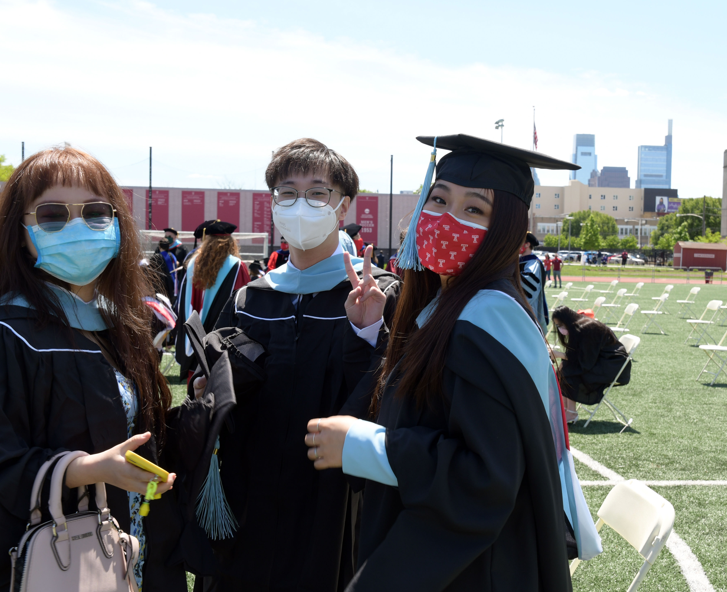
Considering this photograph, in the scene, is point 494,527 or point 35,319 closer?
point 494,527

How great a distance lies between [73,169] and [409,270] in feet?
3.39

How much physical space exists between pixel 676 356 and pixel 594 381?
228 inches

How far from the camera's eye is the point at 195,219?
129ft

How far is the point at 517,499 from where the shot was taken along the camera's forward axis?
142 centimetres

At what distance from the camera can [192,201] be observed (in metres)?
39.2

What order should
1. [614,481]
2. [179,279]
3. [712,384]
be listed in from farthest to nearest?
[179,279], [712,384], [614,481]

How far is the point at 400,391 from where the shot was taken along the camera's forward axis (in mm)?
1502

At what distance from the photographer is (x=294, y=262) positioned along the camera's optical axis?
245 centimetres

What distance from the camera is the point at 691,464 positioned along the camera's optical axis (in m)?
5.48

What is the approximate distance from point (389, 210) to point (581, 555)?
116 feet

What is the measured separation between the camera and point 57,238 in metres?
1.73

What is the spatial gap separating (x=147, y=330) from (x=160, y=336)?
5.39 metres

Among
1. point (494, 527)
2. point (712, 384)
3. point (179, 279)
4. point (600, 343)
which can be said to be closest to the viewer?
point (494, 527)

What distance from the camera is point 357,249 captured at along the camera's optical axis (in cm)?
959

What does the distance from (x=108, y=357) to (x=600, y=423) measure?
244 inches

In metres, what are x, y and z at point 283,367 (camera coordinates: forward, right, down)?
(2.20, -0.29, 0.26)

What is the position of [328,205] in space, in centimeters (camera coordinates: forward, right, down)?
(239, -14, -36)

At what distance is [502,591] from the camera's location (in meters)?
1.38

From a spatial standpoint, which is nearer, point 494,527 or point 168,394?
point 494,527

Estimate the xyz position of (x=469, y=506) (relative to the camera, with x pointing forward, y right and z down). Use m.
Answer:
(1.31, 0.23, 0.45)

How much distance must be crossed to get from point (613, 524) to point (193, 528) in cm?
166

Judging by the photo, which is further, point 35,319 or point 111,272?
point 111,272
